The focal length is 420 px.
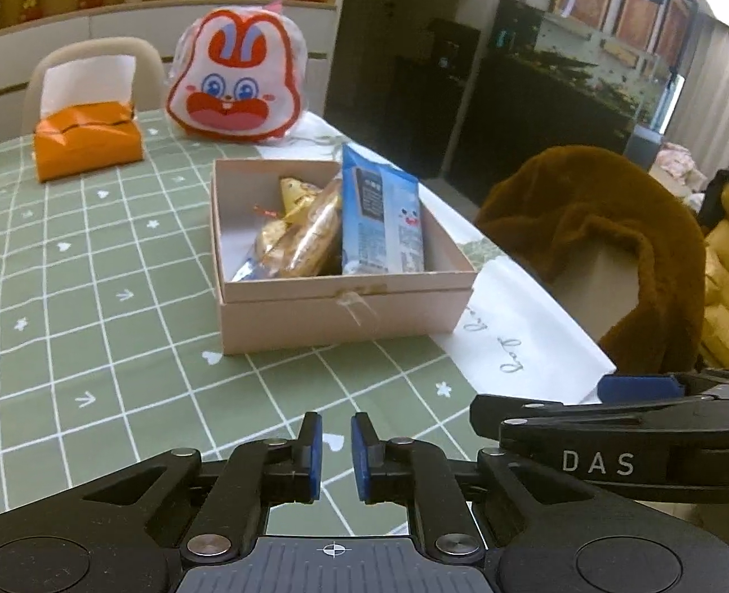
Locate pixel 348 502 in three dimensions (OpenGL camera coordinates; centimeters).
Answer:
(-0.8, -12.6, -23.8)

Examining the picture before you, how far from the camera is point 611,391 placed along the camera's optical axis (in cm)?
20.2

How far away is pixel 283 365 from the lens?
30.5 cm

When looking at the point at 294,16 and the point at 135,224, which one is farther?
the point at 294,16

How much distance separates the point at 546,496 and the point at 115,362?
0.297 m

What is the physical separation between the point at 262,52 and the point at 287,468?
0.586 m

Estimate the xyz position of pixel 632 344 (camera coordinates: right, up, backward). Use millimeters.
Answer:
(403, -64, -538)

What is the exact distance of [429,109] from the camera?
7.466 ft

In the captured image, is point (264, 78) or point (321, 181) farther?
point (264, 78)

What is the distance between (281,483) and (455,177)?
8.484 ft

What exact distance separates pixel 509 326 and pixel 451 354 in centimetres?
8.4

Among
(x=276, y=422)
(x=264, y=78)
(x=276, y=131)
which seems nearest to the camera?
(x=276, y=422)

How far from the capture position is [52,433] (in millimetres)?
215

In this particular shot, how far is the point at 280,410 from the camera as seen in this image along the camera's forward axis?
27.6cm

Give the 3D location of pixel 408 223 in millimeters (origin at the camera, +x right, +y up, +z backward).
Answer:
(39, 65, -370)

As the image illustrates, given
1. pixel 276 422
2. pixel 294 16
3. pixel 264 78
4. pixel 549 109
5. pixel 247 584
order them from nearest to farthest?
1. pixel 247 584
2. pixel 276 422
3. pixel 264 78
4. pixel 294 16
5. pixel 549 109

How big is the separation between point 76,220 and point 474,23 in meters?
2.331

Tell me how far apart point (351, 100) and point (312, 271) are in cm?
283.3

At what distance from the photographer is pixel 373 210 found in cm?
34.5

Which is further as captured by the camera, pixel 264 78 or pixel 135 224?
pixel 264 78

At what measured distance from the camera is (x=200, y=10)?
1050 millimetres

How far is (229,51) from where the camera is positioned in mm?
502

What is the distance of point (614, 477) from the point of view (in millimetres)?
92
